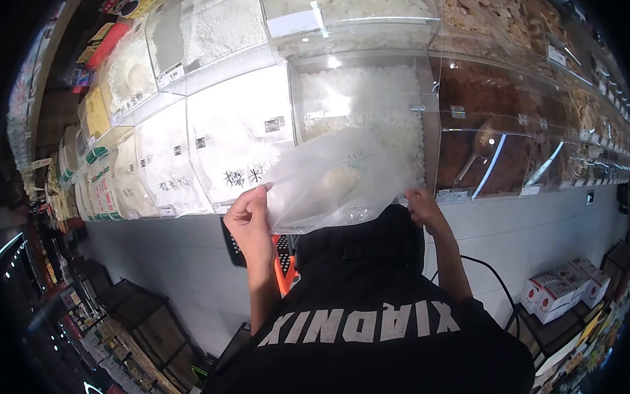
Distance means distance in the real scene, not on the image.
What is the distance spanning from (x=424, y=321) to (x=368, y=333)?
70 millimetres

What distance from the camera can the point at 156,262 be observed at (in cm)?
200.6

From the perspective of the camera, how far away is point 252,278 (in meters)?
0.313

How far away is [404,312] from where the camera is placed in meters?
0.221

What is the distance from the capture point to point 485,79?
36.6cm

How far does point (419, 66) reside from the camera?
45.9 centimetres

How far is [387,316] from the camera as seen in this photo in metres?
0.222

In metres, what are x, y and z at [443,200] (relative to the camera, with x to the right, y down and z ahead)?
(0.352, 0.009, 0.509)

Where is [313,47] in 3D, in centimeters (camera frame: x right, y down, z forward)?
(-0.6, -33.6, 39.6)

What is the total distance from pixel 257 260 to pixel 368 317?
7.00 inches

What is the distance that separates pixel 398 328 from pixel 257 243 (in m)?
0.218

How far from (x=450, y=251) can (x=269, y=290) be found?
35.3cm

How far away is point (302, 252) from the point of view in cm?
49.4

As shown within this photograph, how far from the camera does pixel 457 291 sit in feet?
1.053

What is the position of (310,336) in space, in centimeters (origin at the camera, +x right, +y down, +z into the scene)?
(-0.7, 16.1, 20.8)

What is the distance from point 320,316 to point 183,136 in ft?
2.089

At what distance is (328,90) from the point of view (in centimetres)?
53.4

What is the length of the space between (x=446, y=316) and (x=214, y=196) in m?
0.681
